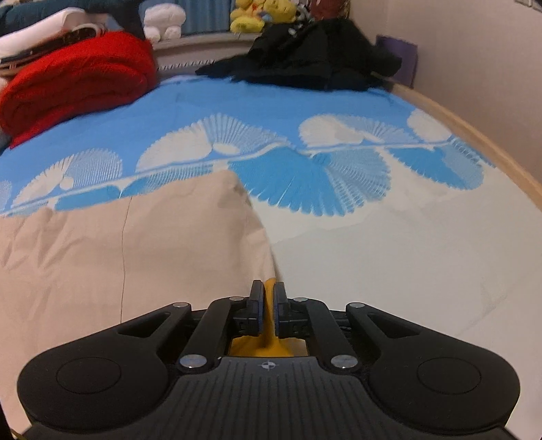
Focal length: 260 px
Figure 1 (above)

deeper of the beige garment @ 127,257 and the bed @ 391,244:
bed
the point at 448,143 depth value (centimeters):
50
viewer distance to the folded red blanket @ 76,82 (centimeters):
50
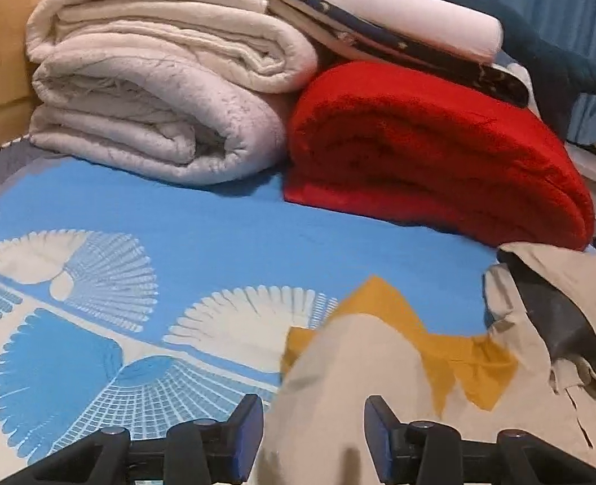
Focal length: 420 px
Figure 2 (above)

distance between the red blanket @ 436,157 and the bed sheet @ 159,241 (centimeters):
42
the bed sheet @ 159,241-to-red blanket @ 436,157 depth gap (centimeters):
9
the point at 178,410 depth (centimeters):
32
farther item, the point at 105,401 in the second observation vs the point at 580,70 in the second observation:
point at 580,70 in the second observation
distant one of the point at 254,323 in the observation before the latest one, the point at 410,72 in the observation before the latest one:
point at 410,72 in the observation before the latest one
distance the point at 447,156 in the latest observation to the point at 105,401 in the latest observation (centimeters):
56
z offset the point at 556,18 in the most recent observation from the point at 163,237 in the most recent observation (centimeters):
84
